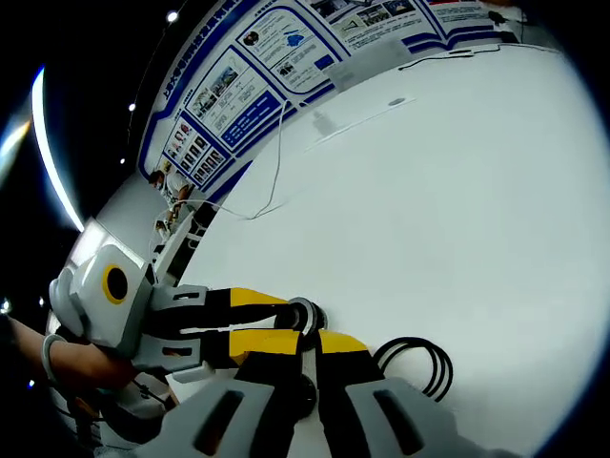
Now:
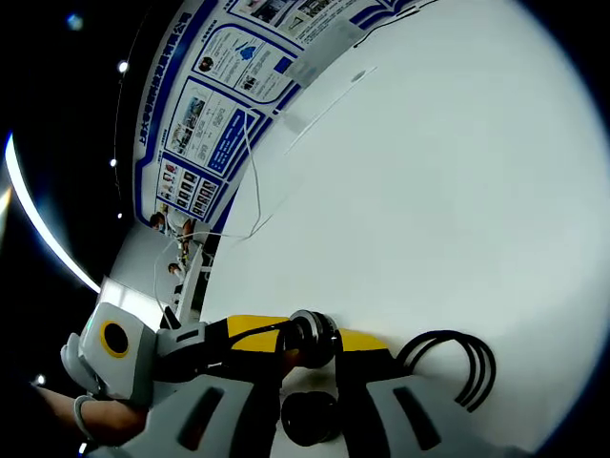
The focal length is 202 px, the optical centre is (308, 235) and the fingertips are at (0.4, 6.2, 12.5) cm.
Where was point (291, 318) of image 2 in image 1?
[289, 301]
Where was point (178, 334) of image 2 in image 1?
[177, 292]
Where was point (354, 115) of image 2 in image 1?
[384, 140]
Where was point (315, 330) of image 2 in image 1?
[311, 317]
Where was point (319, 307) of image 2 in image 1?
[313, 297]
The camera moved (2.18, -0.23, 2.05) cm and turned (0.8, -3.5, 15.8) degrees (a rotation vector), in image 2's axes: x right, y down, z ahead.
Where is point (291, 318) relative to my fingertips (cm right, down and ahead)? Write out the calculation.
Same point in image 1: (289, 301)
Lens distortion: small
Without the rotation = (289, 301) rotated by (-0.8, 3.5, -15.8) degrees = (320, 305)
Parallax in x = 320 - 291 = 29 px
Pixels from centre = 320 - 308 = 12 px
Depth = (focal length × move right - pixels from centre × move ahead) / parallax = (202 × 2.18 - 12 × 2.05) / 29 = (440.36 - 24.6) / 29 = 415.76 / 29 = 14.3 cm
Right of the camera ≈ -1.3 cm
Down from the camera ≈ 6.2 cm
From the fingertips = (right, down, depth) - fingertips = (-1.3, 6.2, 14.3) - (0.4, 6.2, 12.5) = (-1.7, 0.0, 1.8) cm
Between the fingers? no
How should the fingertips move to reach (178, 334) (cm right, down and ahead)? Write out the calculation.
Same point in image 1: (177, 292)
Lens distortion: too large to triangulate
Depth ≈ 13.2 cm
Right of the camera ≈ -11.2 cm
Down from the camera ≈ 8.5 cm
From the fingertips = (right, down, depth) - fingertips = (-11.2, 8.5, 13.2) - (0.4, 6.2, 12.5) = (-11.6, 2.3, 0.7) cm
Between the fingers? no
